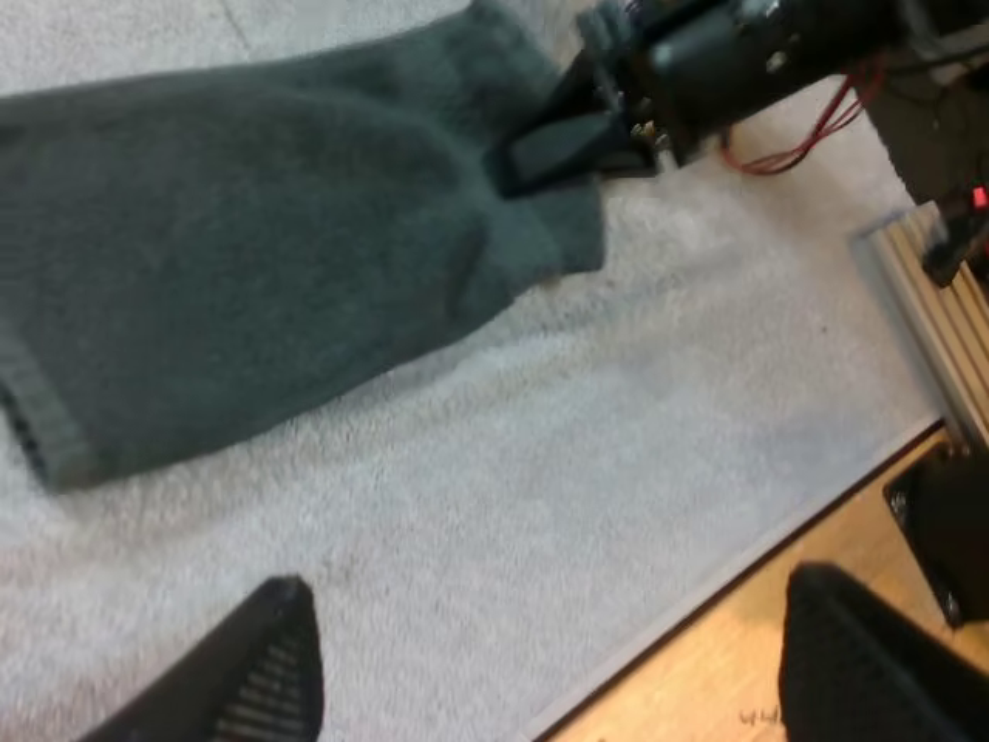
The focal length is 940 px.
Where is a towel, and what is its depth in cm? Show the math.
Location: (263, 234)
Opposite edges: (252, 65), (321, 403)
Size in pixels = √((321 - 252)² + (403 - 65)²) = 345 px
Real size ≈ 15.0 cm
Distance from the camera = focal length · real size / size in pixels = 940 · 15.0 / 345 = 40.9 cm
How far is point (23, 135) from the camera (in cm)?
34.5
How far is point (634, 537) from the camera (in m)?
0.43
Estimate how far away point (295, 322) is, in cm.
37.5
